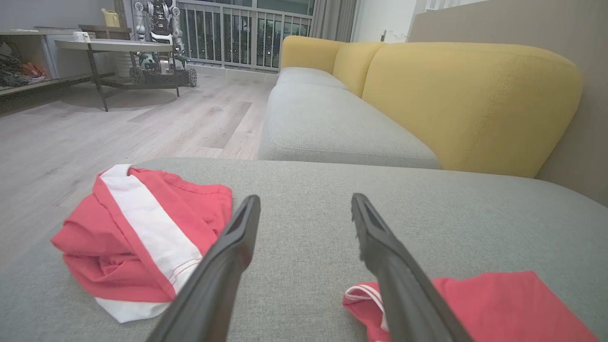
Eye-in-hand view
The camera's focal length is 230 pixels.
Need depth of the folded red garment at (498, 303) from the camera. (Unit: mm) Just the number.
205

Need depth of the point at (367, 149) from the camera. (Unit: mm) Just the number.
685

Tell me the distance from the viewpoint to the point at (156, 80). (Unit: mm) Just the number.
2416

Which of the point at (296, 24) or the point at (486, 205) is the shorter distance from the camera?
point at (486, 205)

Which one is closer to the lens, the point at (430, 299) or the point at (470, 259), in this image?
point at (430, 299)

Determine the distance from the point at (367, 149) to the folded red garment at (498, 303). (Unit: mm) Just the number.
510

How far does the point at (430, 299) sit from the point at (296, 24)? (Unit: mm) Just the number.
3978

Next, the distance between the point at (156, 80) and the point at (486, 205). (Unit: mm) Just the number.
2908

